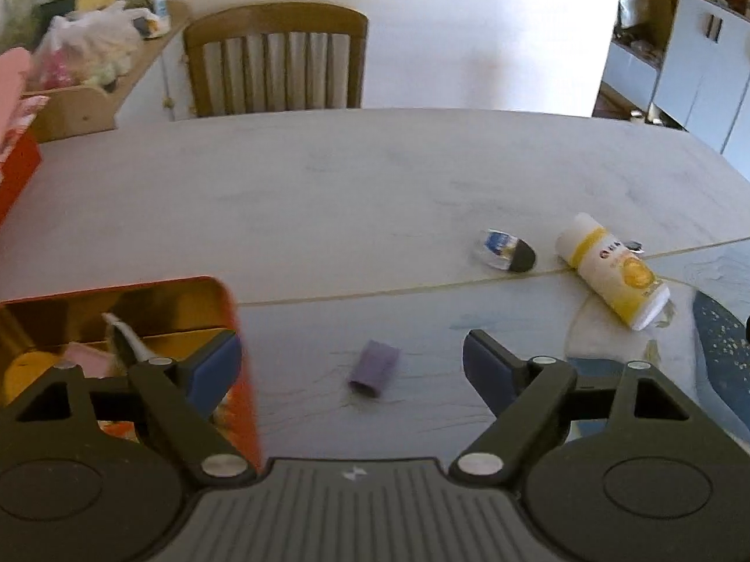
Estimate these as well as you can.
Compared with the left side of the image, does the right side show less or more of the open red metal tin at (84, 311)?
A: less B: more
A
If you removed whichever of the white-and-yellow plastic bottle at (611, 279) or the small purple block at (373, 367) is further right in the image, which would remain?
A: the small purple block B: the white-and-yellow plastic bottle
A
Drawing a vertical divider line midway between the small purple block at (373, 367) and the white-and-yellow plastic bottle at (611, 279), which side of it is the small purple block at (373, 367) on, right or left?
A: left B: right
A
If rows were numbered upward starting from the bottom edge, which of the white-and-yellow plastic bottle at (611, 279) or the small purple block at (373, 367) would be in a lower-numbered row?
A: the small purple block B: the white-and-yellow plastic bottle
A
